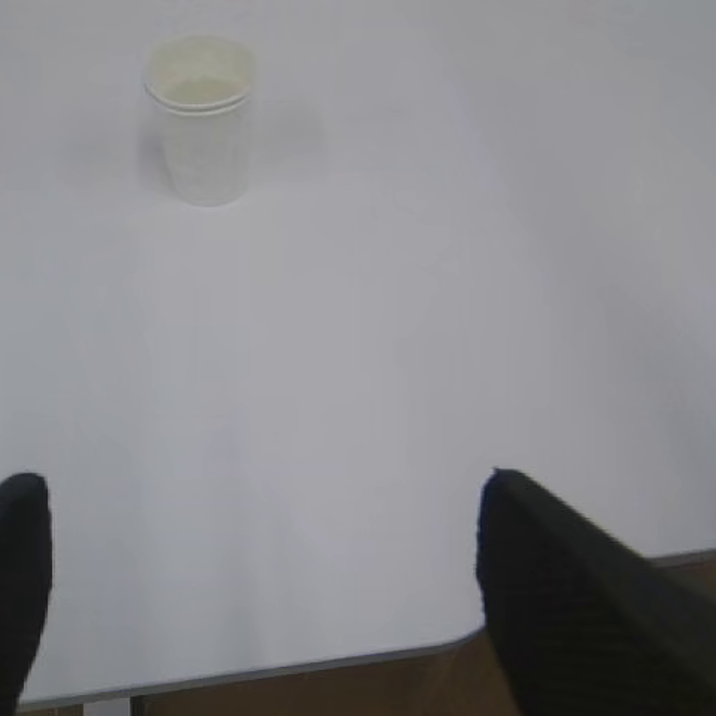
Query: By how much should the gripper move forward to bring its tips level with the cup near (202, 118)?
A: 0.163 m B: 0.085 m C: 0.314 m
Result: C: 0.314 m
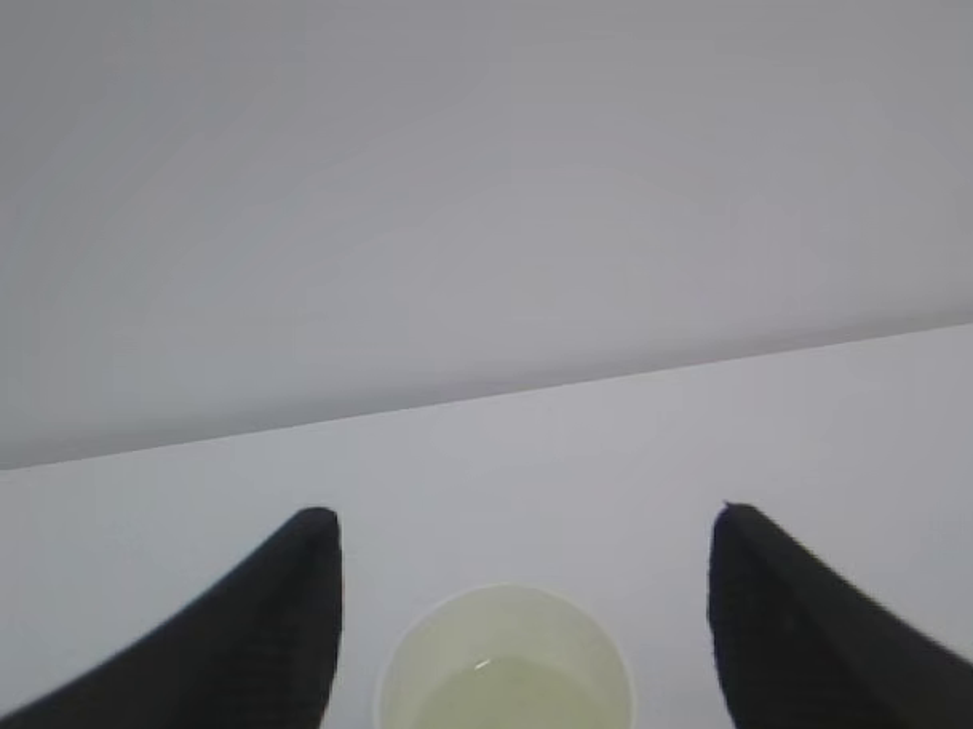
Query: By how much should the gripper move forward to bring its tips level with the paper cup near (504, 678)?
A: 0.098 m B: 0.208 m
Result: A: 0.098 m
